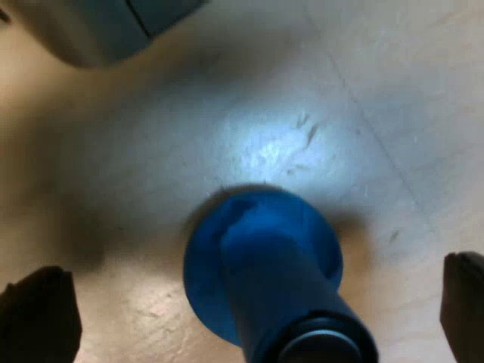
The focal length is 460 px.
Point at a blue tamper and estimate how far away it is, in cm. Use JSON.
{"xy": [262, 272], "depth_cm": 11.3}
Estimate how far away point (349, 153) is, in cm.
15.3
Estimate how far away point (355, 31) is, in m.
0.145
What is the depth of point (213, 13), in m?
0.138
